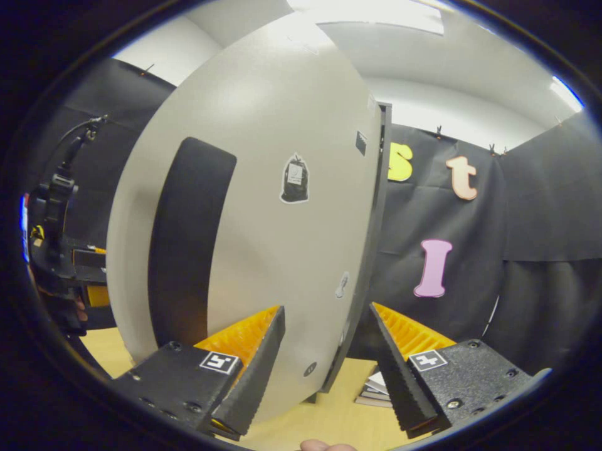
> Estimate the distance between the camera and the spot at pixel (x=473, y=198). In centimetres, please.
75.4
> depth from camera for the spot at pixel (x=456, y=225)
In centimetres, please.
76.7
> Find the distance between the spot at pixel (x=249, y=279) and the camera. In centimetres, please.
14.2
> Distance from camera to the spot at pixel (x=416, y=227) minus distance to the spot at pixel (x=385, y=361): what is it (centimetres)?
76.5
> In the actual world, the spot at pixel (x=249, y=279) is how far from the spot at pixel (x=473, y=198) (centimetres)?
113.2
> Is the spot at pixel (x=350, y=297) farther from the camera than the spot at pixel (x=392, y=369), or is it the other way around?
spot at pixel (x=350, y=297)
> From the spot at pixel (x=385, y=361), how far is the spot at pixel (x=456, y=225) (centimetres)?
99.5
